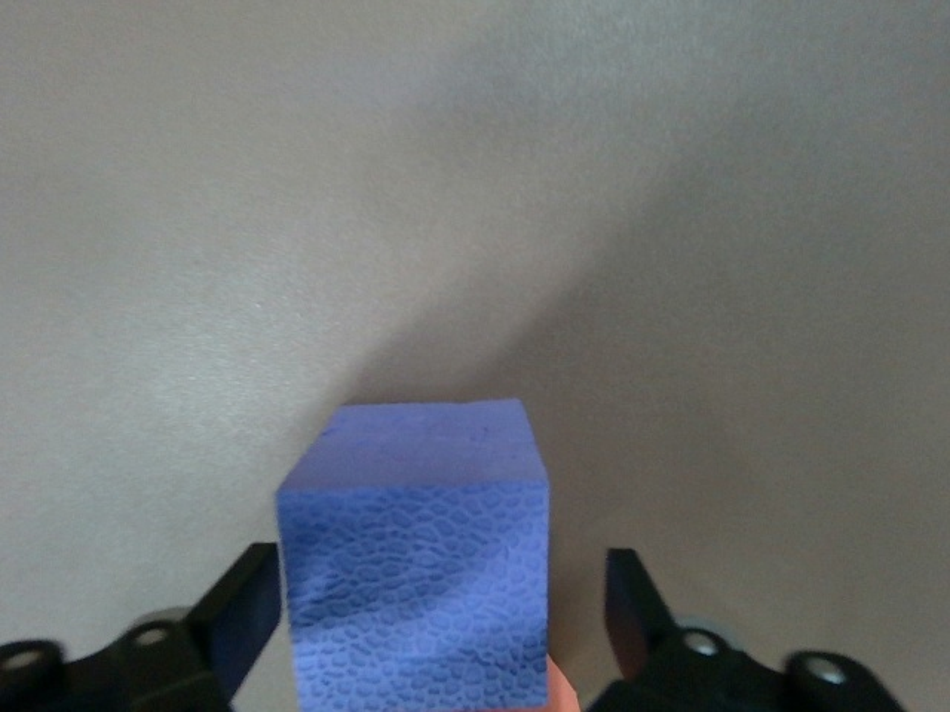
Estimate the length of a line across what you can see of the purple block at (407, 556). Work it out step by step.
True size ≈ 5.7 cm
Edge pixels: (283, 560), (546, 553)
Size in pixels = √((546 − 283)² + (560 − 553)²) = 263 px
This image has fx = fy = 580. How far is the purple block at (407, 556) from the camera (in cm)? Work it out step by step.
Depth = focal length × true size ÷ size in pixels = 580 × 5.7 ÷ 263 = 12.6 cm
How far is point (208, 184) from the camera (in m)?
0.17
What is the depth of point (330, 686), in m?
0.13
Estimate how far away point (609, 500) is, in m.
0.19
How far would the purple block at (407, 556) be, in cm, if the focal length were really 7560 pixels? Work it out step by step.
Depth = focal length × true size ÷ size in pixels = 7560 × 5.7 ÷ 263 = 163.8 cm
